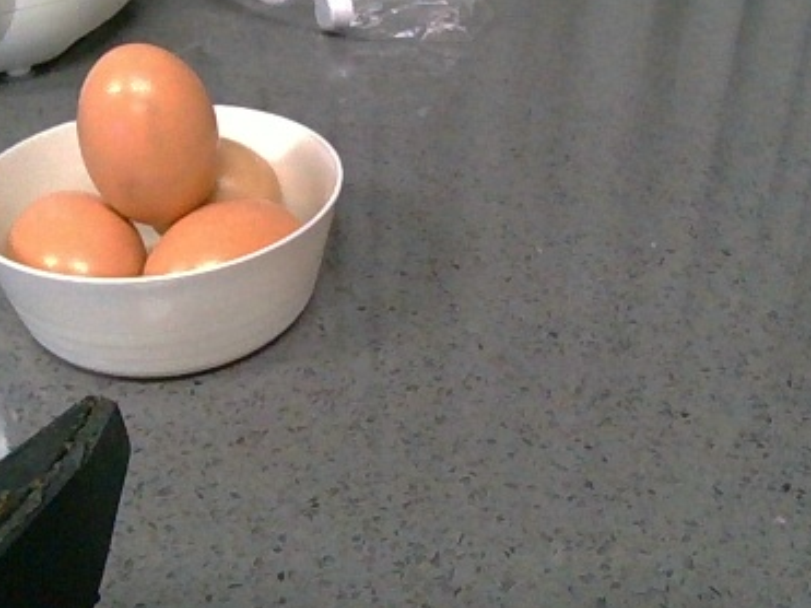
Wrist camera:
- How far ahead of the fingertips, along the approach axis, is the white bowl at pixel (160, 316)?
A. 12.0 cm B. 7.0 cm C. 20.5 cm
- A.
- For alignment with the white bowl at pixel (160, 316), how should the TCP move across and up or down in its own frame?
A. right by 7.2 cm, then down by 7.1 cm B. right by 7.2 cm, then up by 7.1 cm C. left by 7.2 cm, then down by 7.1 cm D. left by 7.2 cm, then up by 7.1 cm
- C.
